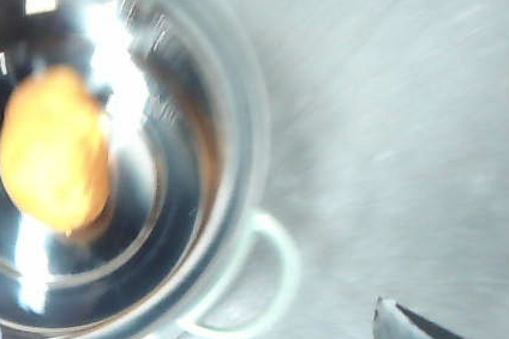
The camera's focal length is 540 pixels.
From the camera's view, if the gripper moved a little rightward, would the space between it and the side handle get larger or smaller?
smaller
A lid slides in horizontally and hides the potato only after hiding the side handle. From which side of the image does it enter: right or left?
right
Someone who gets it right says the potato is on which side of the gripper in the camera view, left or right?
left
